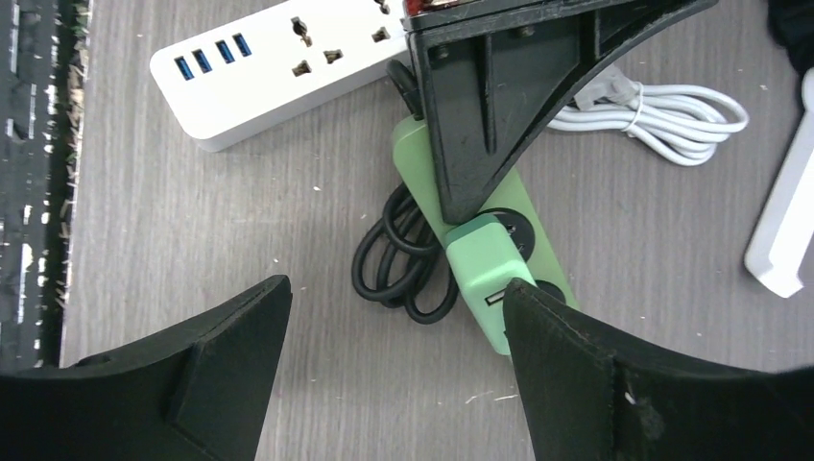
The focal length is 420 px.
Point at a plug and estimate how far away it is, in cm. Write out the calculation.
Location: (487, 263)
Edge pixels: (465, 301), (527, 266)
Span in the image = sqrt((527 - 465)^2 + (301 - 266)^2) = 71 px
Real span ≈ 2.6 cm
Depth = focal length * real span / span in the image = 420 * 2.6 / 71 = 15.4 cm
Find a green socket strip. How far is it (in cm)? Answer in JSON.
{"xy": [411, 136], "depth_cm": 17.1}
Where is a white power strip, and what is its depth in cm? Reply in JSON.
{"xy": [264, 67], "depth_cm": 21.6}
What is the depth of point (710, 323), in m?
0.331
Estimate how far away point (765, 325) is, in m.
0.345
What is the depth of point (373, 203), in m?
0.262
